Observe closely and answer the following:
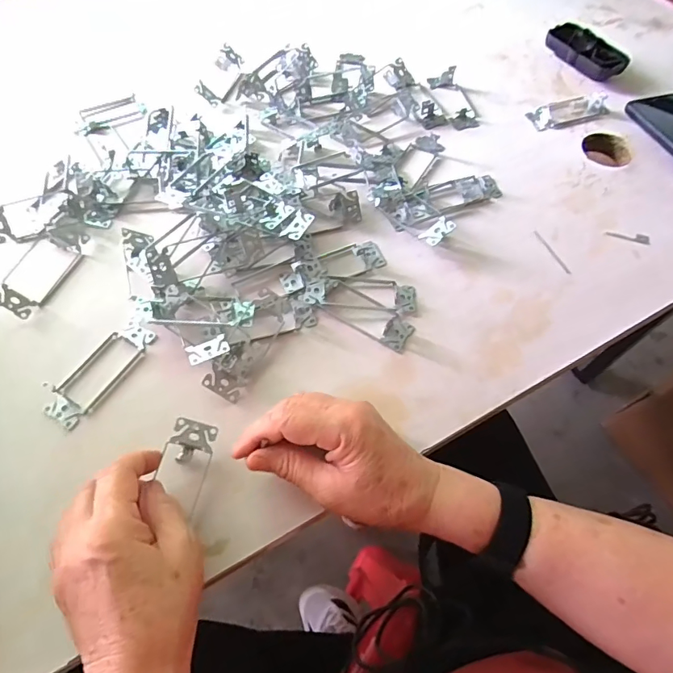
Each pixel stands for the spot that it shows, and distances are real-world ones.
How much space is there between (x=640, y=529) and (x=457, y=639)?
20.7cm

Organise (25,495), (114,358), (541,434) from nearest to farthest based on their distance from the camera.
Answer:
(25,495) → (114,358) → (541,434)

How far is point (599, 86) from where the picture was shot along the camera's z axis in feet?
1.939

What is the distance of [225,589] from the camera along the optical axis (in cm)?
93.9

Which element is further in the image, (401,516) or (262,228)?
(262,228)

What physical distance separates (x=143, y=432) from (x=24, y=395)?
112mm

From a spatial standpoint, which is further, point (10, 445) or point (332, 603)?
point (332, 603)

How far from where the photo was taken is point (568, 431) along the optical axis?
1057 millimetres

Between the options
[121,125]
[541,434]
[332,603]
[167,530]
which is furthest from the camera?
[541,434]

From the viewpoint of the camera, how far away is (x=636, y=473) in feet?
3.220

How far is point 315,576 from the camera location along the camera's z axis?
964 mm

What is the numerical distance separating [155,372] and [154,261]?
0.332ft

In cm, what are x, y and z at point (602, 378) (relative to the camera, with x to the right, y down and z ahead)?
(64.0, 10.2, 110.5)

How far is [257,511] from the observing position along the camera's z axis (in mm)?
353

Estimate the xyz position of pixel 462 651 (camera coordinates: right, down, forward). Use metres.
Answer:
(0.112, 0.280, 0.407)

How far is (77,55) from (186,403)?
2.342 ft

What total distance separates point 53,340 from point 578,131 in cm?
63.0

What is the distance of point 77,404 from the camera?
0.392 meters

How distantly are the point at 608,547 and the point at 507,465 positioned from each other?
0.260 m

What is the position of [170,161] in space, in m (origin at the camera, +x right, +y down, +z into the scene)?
(-0.185, -0.195, 0.512)

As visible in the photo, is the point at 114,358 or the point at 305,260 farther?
the point at 305,260

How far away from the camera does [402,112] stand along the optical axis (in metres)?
0.573

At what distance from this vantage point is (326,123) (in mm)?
564
